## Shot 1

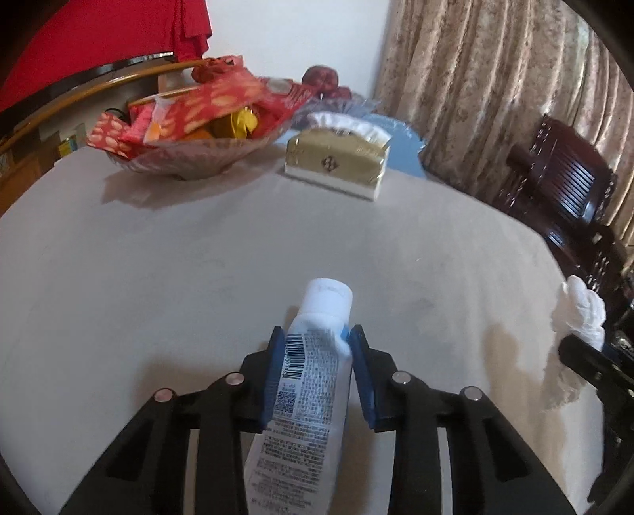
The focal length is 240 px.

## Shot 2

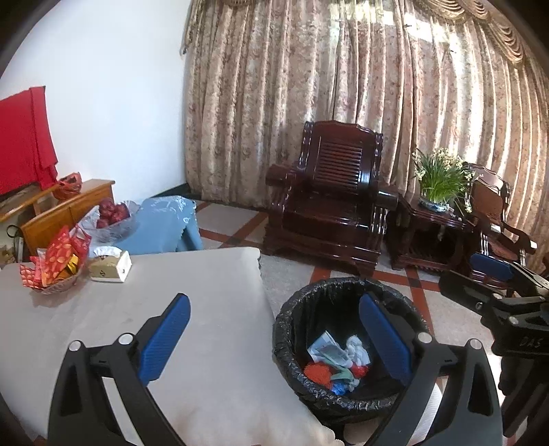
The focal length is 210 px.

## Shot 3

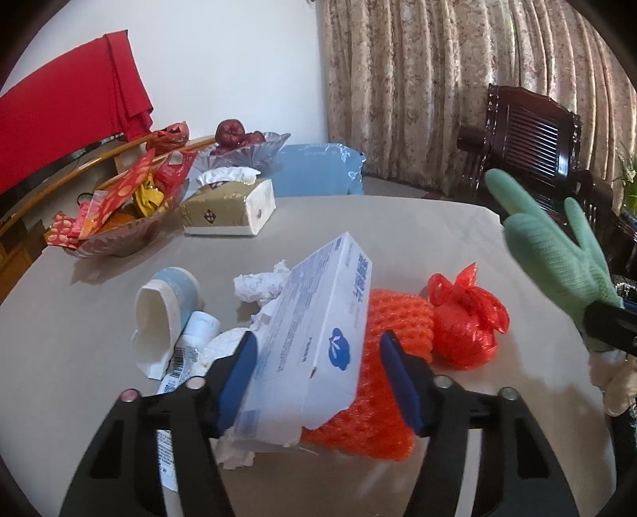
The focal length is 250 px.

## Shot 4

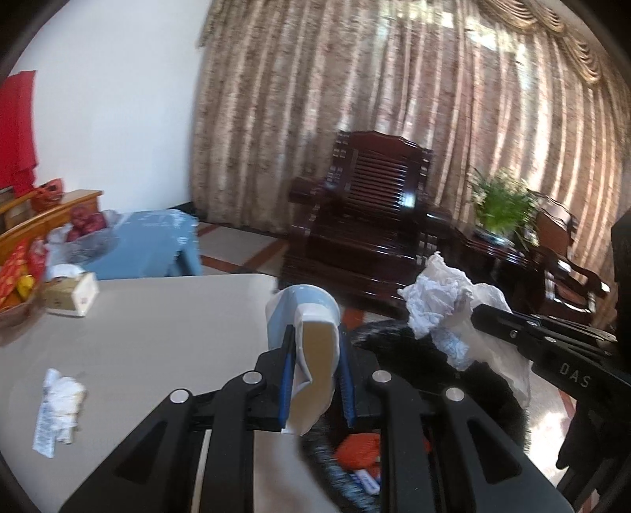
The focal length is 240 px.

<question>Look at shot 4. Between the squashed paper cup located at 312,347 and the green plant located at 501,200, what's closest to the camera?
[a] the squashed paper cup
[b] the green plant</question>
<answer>a</answer>
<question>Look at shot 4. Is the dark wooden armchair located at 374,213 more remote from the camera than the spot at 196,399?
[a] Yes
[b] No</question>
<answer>a</answer>
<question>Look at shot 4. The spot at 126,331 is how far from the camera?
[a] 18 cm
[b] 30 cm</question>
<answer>b</answer>
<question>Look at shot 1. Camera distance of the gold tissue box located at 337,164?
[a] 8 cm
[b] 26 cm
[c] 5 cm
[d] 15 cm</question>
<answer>b</answer>
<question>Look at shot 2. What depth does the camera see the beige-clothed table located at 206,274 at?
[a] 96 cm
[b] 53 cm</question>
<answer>b</answer>
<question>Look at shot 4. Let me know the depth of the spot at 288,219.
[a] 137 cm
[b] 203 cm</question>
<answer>b</answer>
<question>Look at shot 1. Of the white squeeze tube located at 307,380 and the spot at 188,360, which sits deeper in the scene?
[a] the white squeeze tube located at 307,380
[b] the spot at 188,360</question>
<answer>b</answer>
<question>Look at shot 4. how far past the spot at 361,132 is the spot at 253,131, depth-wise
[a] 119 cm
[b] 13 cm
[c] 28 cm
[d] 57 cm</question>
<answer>c</answer>
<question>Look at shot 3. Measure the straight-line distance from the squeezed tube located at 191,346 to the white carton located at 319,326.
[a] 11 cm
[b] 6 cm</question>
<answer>a</answer>
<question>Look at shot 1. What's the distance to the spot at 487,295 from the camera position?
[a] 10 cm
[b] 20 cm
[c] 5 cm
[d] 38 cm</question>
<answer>b</answer>
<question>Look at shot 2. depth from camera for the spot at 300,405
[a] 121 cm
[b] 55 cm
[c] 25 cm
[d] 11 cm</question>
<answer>c</answer>
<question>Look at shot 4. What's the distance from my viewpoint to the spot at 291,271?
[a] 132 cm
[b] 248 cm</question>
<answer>a</answer>
